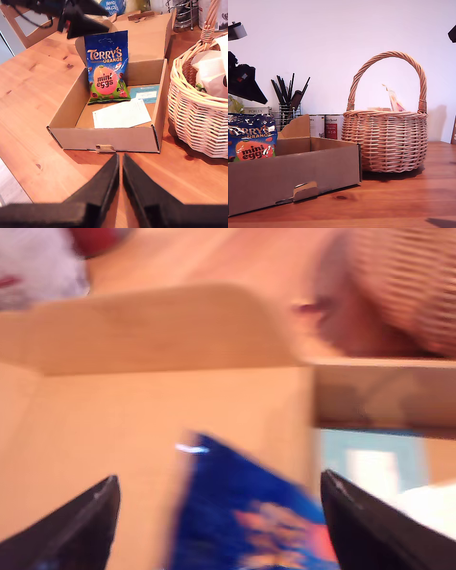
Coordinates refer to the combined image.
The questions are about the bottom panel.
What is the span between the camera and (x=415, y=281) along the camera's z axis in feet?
0.854

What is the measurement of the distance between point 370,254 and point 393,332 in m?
0.070

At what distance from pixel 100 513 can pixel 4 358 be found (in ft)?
0.785

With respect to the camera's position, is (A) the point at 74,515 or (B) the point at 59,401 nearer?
(A) the point at 74,515

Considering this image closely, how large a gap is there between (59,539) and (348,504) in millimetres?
68

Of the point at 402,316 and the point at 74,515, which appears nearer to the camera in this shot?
the point at 74,515

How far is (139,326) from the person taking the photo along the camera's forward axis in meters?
0.261

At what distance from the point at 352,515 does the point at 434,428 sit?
0.207 m

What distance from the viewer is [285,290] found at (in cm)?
38.0

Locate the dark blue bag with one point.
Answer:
[250, 545]

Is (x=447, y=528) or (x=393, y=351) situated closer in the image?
(x=447, y=528)

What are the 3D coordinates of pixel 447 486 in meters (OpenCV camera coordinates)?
(0.130, 0.052, 0.268)

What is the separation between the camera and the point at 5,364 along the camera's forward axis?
306 mm

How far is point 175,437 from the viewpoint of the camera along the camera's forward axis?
0.249 meters

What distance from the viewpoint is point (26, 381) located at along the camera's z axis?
297mm

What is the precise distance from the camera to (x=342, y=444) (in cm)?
29.2

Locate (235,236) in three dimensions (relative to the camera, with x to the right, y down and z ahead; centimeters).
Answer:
(0.8, -16.0, 43.0)

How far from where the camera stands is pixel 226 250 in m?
0.421
